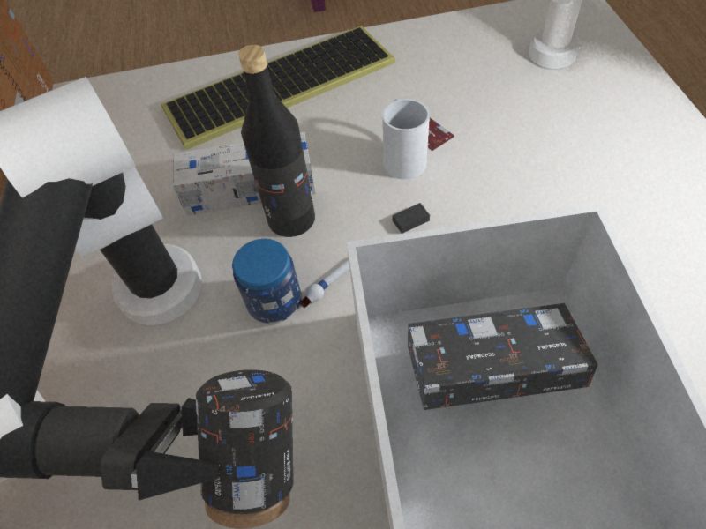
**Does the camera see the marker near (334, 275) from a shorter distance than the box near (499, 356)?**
no

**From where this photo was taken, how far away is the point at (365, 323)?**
58.7 centimeters

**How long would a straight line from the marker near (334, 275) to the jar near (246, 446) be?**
35.9 centimeters

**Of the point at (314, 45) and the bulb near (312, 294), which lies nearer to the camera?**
the bulb near (312, 294)

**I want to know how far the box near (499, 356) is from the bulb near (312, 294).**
28.7 centimeters

